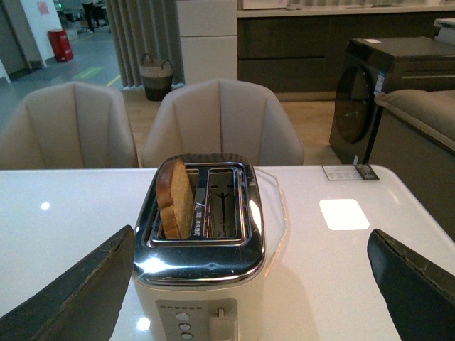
Input: Relative to my gripper, is the bread on the left or the right?
Output: left
Input: Report the distance the bread lies ahead of the fingertips along the gripper's heading. Answer in centimeters.
Output: approximately 21.0 cm
